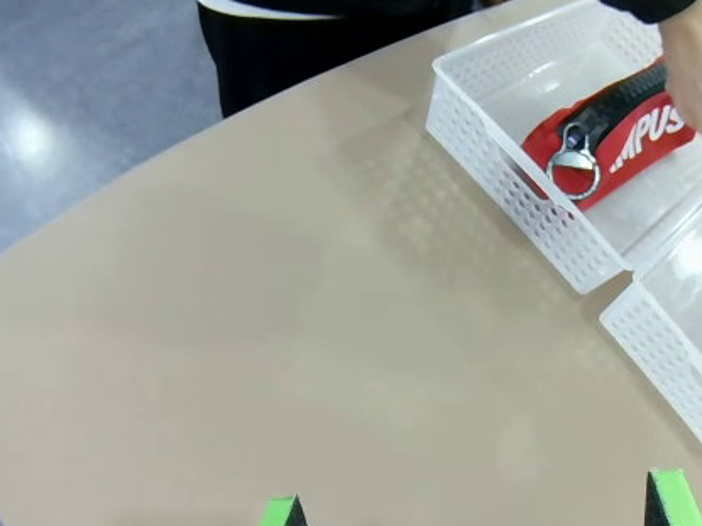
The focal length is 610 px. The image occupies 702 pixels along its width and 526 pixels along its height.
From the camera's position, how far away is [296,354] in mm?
410

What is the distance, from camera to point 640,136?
1.567 feet

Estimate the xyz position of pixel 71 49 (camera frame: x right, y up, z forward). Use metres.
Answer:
(-0.861, 0.663, 1.680)

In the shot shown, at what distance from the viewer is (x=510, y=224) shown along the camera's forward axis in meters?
0.481

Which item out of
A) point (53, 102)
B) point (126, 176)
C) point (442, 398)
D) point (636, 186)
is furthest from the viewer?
point (53, 102)

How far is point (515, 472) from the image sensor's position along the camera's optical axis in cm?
39.2

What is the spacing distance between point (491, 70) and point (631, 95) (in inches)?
4.84

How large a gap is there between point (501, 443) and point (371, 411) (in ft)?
0.308

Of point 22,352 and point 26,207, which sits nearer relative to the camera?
point 22,352

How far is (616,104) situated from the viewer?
0.429m

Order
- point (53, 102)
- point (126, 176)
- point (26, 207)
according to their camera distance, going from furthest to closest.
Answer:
point (53, 102) → point (26, 207) → point (126, 176)

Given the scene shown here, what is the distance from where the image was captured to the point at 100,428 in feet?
1.210

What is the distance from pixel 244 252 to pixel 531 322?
219mm

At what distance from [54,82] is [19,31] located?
31.4cm

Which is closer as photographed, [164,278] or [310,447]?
[310,447]

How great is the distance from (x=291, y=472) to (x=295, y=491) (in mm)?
12

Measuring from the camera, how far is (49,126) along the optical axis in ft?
5.083

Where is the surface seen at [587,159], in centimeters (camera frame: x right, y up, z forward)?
(17.0, 7.8, 42.0)

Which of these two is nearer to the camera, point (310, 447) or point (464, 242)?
point (310, 447)

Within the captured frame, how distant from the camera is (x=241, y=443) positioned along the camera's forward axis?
0.378 m

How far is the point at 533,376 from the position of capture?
1.398 ft

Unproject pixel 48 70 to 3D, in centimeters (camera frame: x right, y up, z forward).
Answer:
(-91.4, 59.1, 163.6)

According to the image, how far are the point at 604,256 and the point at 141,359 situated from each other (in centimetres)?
32.6
